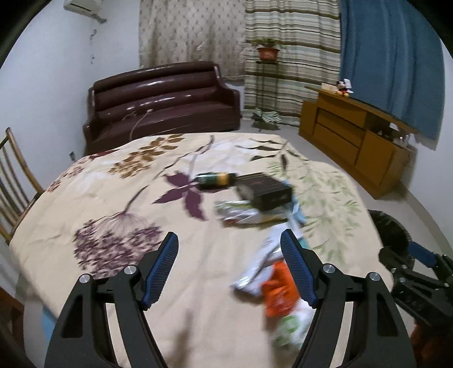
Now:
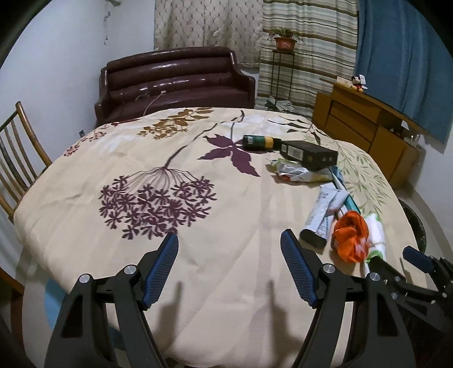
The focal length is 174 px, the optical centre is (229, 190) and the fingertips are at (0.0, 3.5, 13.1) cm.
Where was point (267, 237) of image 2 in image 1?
[201, 289]
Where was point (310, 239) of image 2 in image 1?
[240, 293]
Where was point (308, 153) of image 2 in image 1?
[256, 194]
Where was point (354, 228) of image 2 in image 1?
[281, 283]
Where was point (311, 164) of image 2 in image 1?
[261, 205]
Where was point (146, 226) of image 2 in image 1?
[107, 270]
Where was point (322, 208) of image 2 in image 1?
[259, 259]
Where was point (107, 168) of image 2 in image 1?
[80, 210]
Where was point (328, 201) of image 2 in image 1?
[269, 251]
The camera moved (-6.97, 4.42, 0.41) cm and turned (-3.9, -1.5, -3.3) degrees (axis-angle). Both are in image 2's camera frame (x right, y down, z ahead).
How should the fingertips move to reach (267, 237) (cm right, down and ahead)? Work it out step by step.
In image 1: (201, 289)
Lens distortion: too large to triangulate
Depth ≈ 16.9 cm
Right of the camera ≈ 3.9 cm
Down from the camera ≈ 4.8 cm
Offset = (right, down, depth) − fingertips = (3.9, 4.8, 16.9) − (0.0, 3.5, 13.1) = (3.9, 1.3, 3.8) cm
Between the fingers? no
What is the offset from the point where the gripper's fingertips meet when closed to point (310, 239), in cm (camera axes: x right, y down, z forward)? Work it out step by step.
In image 1: (240, 293)
Lens distortion: too large to triangulate
Depth ≈ 15.7 cm
Right of the camera ≈ 8.2 cm
Down from the camera ≈ 4.9 cm
Offset = (right, down, depth) − fingertips = (8.2, 4.9, 15.7) − (0.0, 3.5, 13.1) = (8.2, 1.4, 2.6) cm
Between the fingers? no
